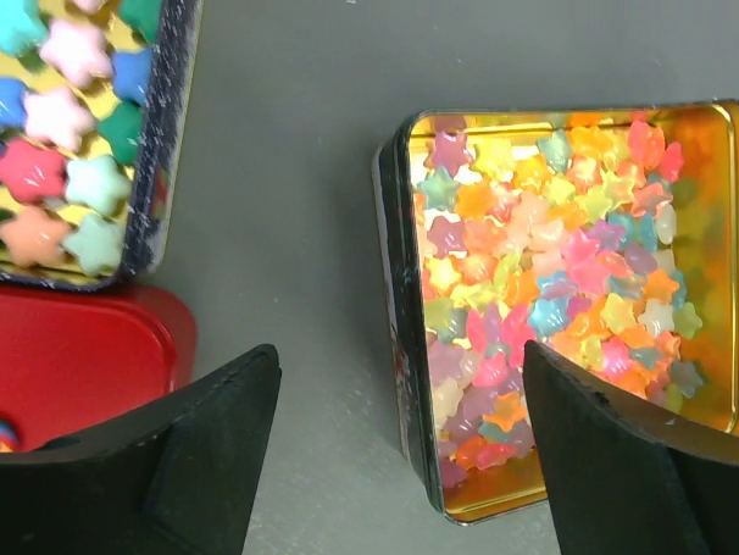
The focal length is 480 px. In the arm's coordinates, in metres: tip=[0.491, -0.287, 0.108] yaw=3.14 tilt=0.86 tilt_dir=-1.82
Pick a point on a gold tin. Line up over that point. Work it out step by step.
Gold tin: pixel (714, 189)
Spot straight below the gripper: (354, 325)
Error right in the picture ≈ 0.179 m
Error up in the picture ≈ 0.065 m
Picture right, in the arm's axes = (cos(yaw), sin(yaw)) = (cos(3.14), sin(3.14)) = (-1.000, 0.002)
Picture up, in the arm's axes = (-sin(yaw), cos(yaw)) = (-0.002, -1.000)
Move = error right · picture right + error up · picture up = 0.179 · (-1.000, 0.002) + 0.065 · (-0.002, -1.000) = (-0.179, -0.065) m
Goal = tip + move = (0.491, -0.287) + (-0.179, -0.065) = (0.312, -0.352) m
Distance to move = √((-0.179)² + (-0.065)²) = 0.190 m
Lined up already (within 0.02 m)? 0.190 ≥ 0.02, so no
